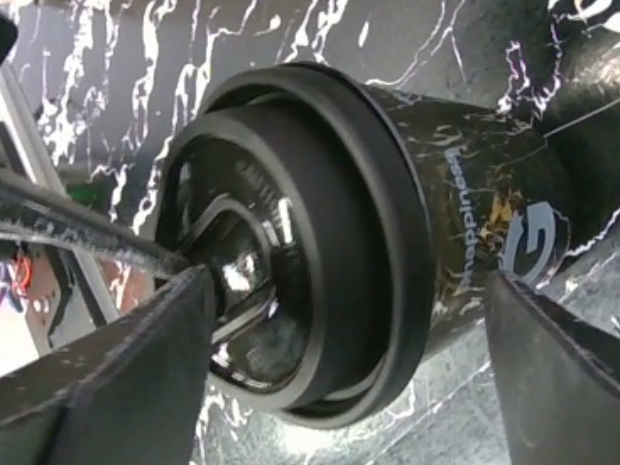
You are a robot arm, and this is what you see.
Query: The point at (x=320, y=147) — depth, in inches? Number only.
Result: 5.6
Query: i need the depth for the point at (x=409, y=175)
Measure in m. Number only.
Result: 0.140
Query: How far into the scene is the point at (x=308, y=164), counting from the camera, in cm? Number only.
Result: 13.9
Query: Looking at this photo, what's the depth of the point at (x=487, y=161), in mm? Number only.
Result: 166
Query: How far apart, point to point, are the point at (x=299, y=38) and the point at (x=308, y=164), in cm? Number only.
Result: 17.6
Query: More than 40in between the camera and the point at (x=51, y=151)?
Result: No.
